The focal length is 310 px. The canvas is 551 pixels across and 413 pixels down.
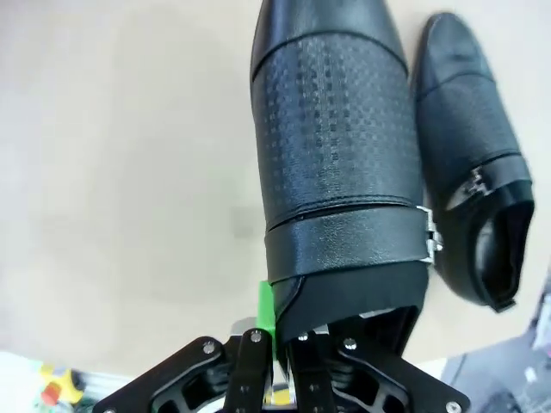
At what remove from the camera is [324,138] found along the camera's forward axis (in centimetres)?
11.0

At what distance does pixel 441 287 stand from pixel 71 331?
1.478 feet

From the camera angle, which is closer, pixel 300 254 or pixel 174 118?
pixel 300 254

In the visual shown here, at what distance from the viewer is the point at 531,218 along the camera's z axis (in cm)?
20.0

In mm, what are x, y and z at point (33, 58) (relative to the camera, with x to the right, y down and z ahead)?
(-246, -156, 218)

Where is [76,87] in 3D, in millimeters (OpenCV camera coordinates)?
(-187, -117, 234)

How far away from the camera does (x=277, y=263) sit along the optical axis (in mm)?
116

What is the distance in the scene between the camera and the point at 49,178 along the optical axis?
0.846ft

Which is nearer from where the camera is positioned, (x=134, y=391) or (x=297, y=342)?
(x=134, y=391)

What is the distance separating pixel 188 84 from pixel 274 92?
0.514ft

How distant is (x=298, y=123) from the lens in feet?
0.370

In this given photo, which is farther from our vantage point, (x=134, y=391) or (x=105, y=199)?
(x=105, y=199)

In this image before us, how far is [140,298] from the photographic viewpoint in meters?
0.301

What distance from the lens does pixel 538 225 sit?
0.996ft

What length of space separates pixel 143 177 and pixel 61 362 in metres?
0.309

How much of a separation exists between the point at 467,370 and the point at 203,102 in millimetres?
2104

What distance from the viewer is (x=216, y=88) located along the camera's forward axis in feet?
0.803

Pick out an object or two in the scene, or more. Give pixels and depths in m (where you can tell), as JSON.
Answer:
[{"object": "buckle", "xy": [430, 237]}, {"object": "bench", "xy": [120, 172], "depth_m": 0.262}]
